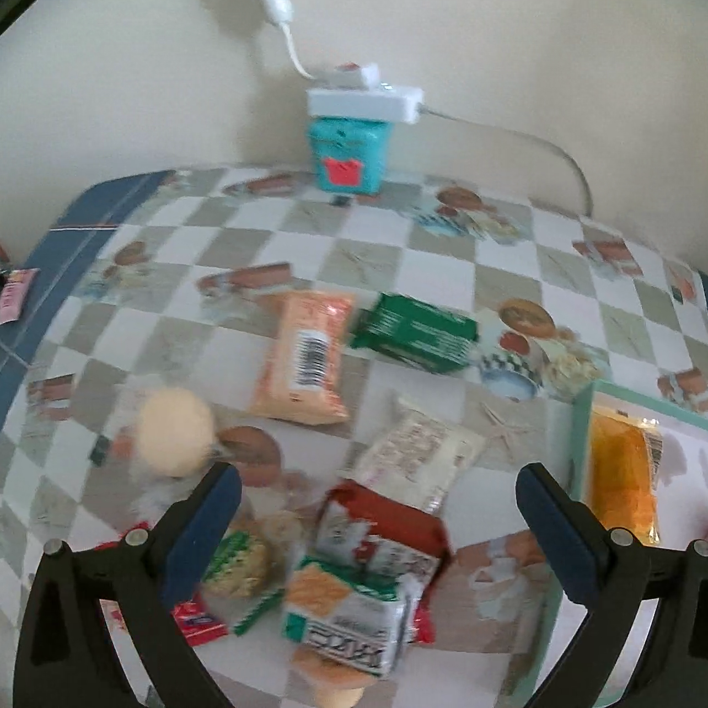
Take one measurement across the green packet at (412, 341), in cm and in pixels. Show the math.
Physical size ≈ 4.5 cm
Opposite edges: (406, 363), (425, 303)
Apparent size = √((425 - 406)² + (363 - 303)²) = 63 px
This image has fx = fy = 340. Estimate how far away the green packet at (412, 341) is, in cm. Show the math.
Distance from the camera = focal length × physical size / apparent size = 340 × 4.5 / 63 = 24.3 cm
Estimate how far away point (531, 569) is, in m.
0.174
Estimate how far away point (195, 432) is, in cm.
18.1
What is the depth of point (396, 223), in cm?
32.2
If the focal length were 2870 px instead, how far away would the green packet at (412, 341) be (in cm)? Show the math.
Distance from the camera = focal length × physical size / apparent size = 2870 × 4.5 / 63 = 205.0 cm
